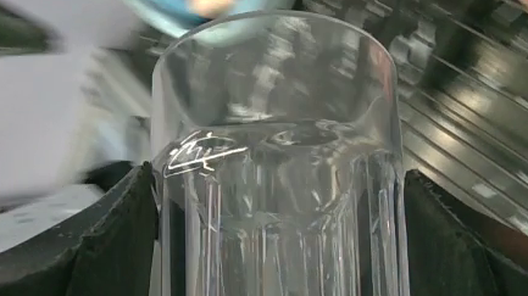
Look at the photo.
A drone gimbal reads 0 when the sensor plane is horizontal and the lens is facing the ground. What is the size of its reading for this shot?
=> ~41 deg
